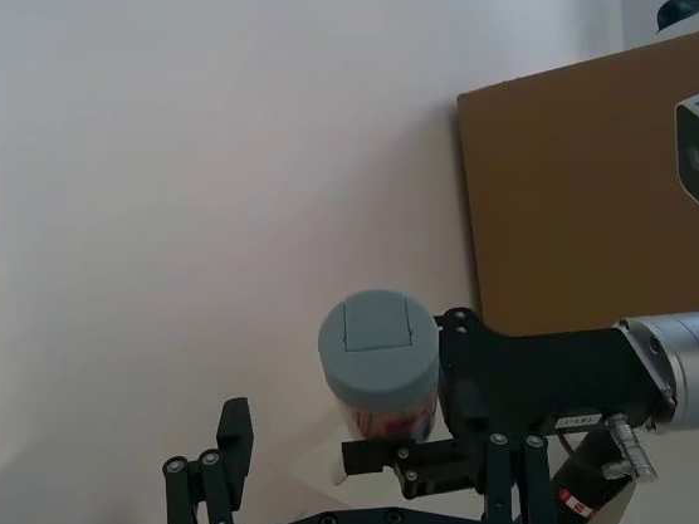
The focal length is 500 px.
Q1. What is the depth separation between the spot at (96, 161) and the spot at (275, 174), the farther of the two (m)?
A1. 0.156

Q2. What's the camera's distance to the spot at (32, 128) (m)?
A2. 0.405

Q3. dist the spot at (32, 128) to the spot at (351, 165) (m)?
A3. 0.402

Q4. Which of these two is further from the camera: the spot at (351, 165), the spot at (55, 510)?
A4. spot at (351, 165)

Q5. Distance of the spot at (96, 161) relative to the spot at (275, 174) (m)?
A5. 0.213

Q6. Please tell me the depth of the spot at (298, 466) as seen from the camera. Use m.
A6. 0.546

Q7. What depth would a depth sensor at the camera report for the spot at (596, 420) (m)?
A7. 0.244

